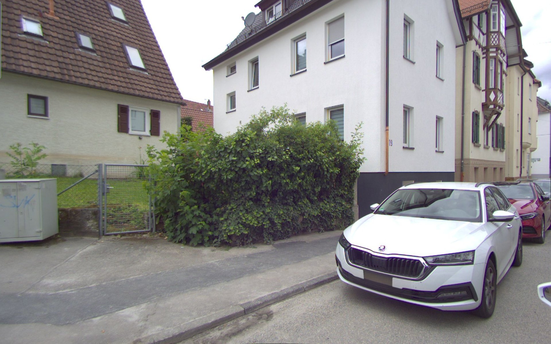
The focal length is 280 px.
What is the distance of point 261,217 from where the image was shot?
6.00m

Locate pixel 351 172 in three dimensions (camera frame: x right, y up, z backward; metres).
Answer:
(2.07, 0.04, -7.98)

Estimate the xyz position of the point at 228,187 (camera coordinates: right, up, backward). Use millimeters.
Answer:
(-997, -266, -5741)

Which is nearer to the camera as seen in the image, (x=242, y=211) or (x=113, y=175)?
(x=242, y=211)

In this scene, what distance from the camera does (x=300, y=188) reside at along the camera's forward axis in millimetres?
6803

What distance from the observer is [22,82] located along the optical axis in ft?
31.3

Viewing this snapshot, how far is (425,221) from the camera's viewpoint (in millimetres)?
3594

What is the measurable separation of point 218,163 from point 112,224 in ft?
9.25

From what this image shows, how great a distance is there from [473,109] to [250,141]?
16277 mm

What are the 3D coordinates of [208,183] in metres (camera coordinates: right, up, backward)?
(-1.42, -0.19, -5.75)

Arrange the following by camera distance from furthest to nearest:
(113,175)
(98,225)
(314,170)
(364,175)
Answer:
(113,175) → (364,175) → (314,170) → (98,225)

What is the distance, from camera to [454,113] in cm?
1604

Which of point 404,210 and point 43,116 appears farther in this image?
point 43,116

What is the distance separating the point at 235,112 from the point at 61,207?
32.1 ft

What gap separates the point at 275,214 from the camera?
20.5 feet

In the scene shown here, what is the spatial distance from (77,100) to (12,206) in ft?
24.4

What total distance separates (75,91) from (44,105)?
113 centimetres

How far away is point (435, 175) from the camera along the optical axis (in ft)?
39.3

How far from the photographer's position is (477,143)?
17.1m

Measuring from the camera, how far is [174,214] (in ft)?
21.0

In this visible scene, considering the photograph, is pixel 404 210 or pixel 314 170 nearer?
pixel 404 210

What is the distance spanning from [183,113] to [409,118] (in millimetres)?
23423

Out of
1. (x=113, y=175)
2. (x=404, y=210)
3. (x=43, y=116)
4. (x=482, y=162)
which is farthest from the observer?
(x=482, y=162)
